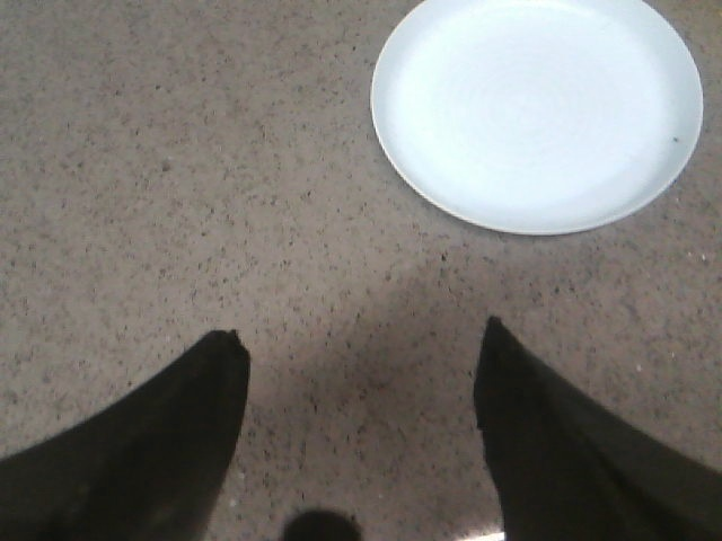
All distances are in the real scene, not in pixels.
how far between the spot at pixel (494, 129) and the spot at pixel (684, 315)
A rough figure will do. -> About 14 cm.
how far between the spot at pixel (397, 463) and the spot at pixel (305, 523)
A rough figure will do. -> About 5 cm.
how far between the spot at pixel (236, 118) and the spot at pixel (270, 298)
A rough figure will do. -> About 12 cm.
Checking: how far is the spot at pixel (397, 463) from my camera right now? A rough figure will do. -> About 27 cm.
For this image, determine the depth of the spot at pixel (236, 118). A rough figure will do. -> About 36 cm.
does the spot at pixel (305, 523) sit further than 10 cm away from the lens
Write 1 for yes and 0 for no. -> 1
